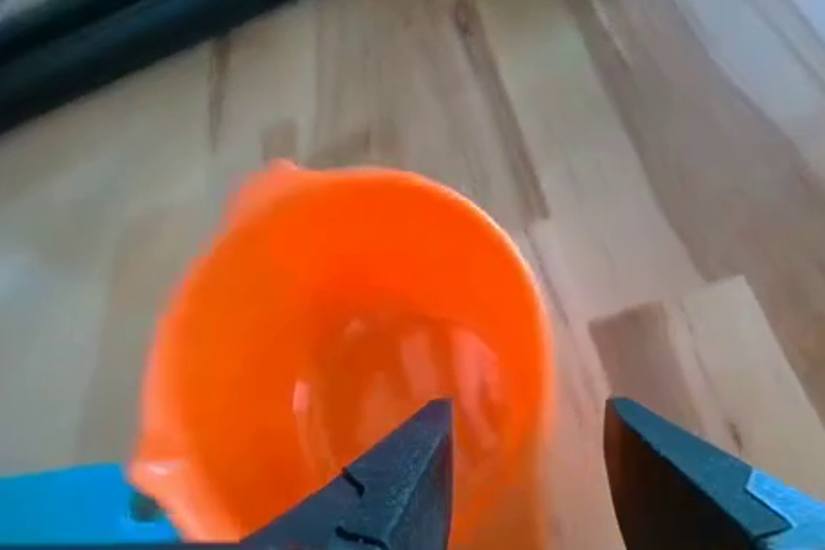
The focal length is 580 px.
1. What is the depth value of the orange cup? (Unit: m)
0.163 m
2. what sideways move puts the gripper in line with the orange cup? (Unit: m)
0.045 m to the left
